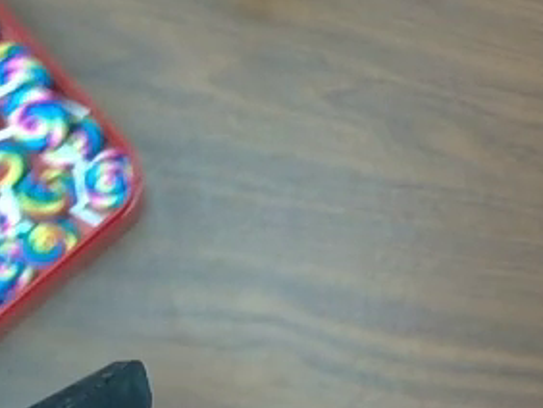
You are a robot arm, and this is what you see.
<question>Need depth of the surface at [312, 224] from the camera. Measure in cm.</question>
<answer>about 37.6 cm</answer>
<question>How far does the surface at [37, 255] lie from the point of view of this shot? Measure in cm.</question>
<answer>about 34.5 cm</answer>
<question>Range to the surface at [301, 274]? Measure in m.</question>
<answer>about 0.373 m</answer>
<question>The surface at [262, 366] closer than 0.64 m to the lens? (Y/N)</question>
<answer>Y</answer>
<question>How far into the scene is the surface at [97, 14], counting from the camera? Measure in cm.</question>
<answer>about 37.4 cm</answer>
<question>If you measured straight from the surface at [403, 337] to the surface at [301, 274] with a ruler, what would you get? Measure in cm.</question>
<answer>about 6.1 cm</answer>
